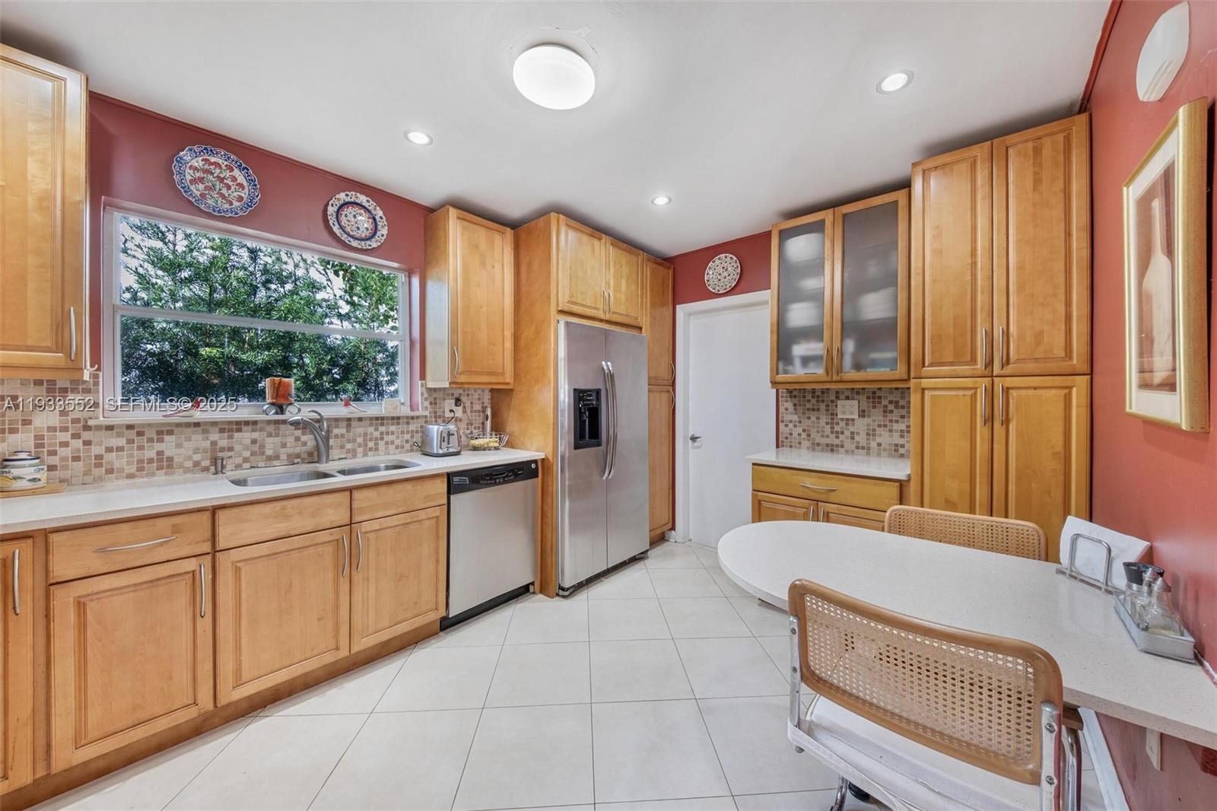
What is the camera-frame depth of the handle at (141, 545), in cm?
135.6
